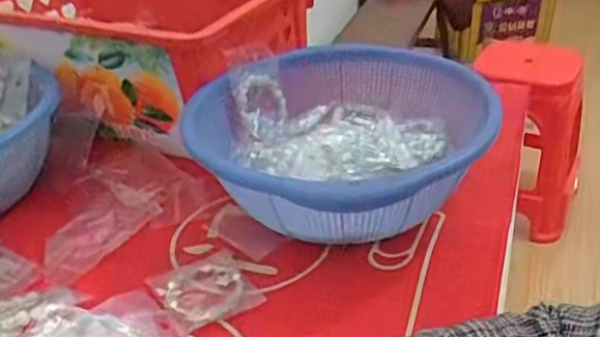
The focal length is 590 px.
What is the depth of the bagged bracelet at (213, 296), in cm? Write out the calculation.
Endpoints: (147, 280), (265, 300)
Real size ≈ 9.3 cm
Size in the image = √((265 − 147)² + (300 − 280)²) = 120 px
Distance = focal length × real size ÷ size in the image = 590 × 9.3 ÷ 120 = 45.7 cm
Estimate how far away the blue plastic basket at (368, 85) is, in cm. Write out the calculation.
Endpoints: (180, 131), (500, 131)
Real size ≈ 28.3 cm
Size in the image = 500 − 180 = 320 px
Distance = focal length × real size ÷ size in the image = 590 × 28.3 ÷ 320 = 52.2 cm
